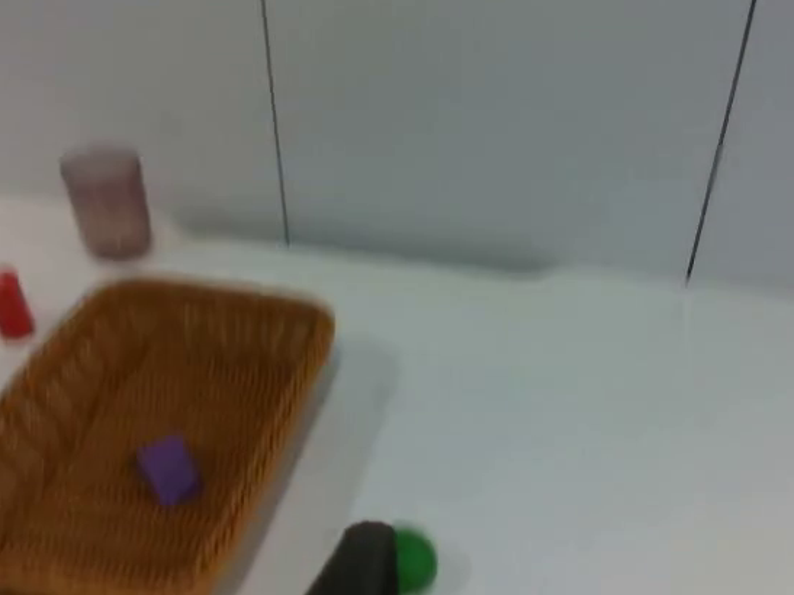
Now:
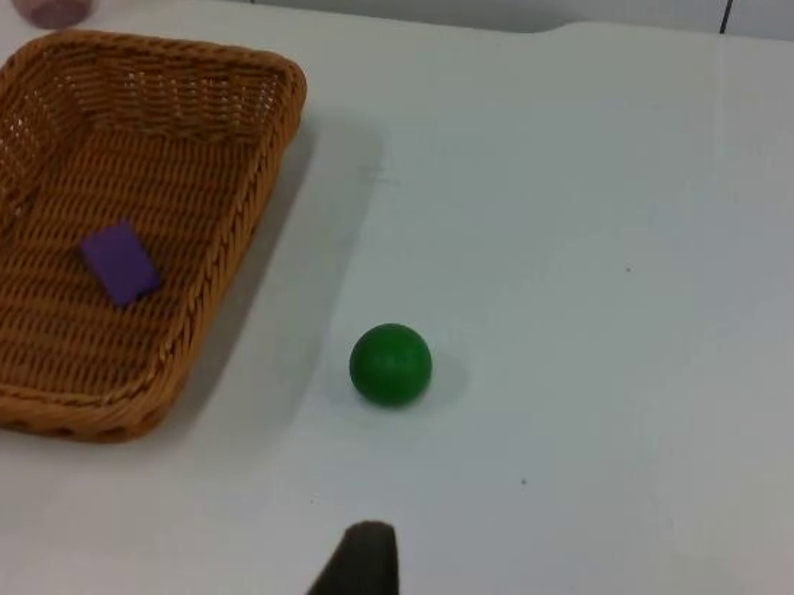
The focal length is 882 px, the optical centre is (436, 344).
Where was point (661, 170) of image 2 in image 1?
[636, 393]
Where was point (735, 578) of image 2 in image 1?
out of view
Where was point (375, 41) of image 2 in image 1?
[390, 279]
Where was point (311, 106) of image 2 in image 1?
[338, 337]
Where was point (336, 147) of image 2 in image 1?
[356, 369]
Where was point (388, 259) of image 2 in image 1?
[399, 467]
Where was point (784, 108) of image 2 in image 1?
[742, 341]
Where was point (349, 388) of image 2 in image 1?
hidden
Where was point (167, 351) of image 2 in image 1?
[211, 552]
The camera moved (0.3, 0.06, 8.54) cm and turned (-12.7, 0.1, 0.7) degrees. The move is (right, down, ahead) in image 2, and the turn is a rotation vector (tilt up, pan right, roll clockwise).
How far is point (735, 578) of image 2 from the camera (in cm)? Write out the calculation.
Same point in image 1: out of view, so can't triangulate
Depth by eye ≈ 41.5 cm
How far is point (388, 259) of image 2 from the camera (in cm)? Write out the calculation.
Same point in image 1: (399, 467)
Lens distortion: small
With the camera's turn undone = (399, 467) rotated by (12.7, -0.1, -0.7) degrees = (398, 271)
Disparity in y = 271 − 259 = 12 px
Pixels from centre = 271 − 344 = -73 px
Depth = (focal length × move down − pixels from centre × move ahead) / disparity = (882 × 0.06 − (-73) × 8.54) / 12 = (52.92 − (-623.42)) / 12 = 676.34 / 12 = 56.4 cm
